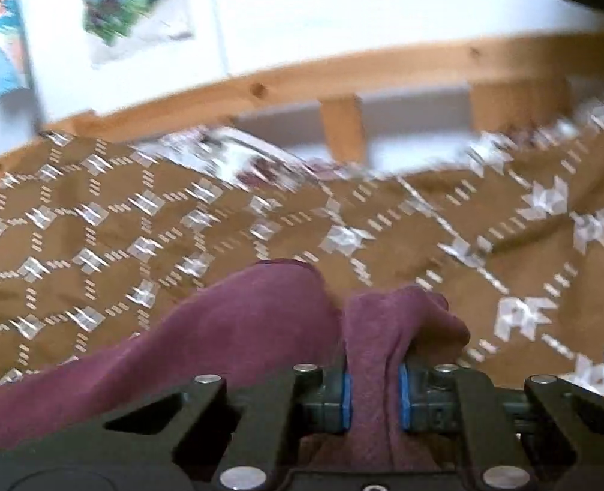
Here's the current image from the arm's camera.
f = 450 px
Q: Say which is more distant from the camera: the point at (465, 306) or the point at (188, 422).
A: the point at (465, 306)
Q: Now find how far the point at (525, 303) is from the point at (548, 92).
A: about 12.3 inches
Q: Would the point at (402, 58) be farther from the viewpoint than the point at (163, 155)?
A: no
